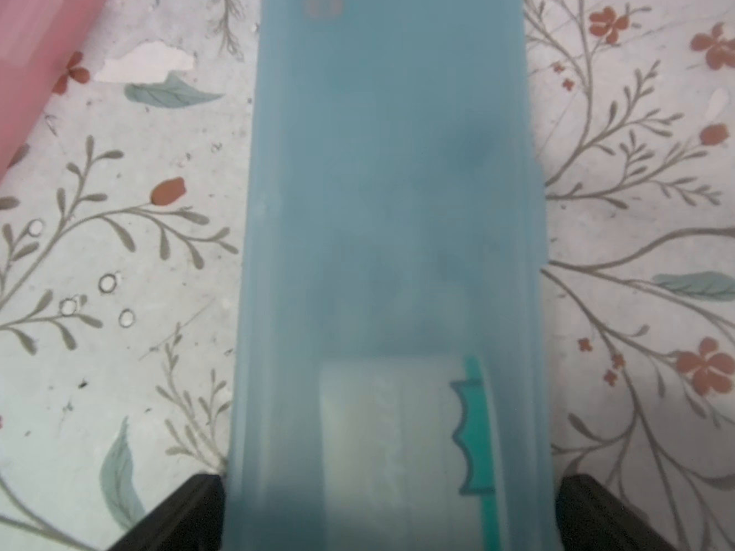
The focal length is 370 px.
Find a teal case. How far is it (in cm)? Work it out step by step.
Pixel: (396, 250)
Endpoints: (241, 293), (538, 293)
Apparent span = 538 - 241 = 297 px
Real span: about 8.8 cm
Distance = focal length * real span / apparent span = 370 * 8.8 / 297 = 11.0 cm
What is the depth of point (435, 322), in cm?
10.9
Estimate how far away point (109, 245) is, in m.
0.115
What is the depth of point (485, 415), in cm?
10.4
